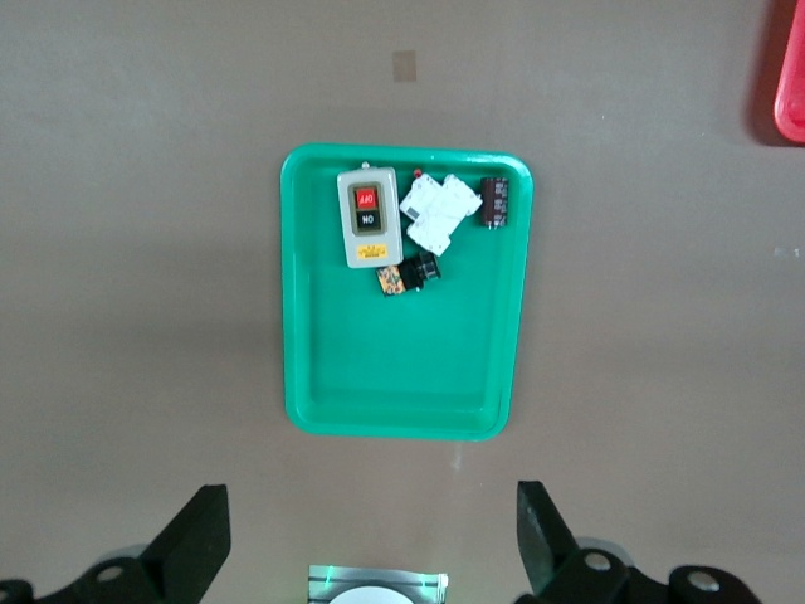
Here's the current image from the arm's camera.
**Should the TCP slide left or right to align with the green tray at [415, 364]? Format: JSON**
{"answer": "right"}

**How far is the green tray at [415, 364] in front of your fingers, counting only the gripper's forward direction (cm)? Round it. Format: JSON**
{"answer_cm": 42}

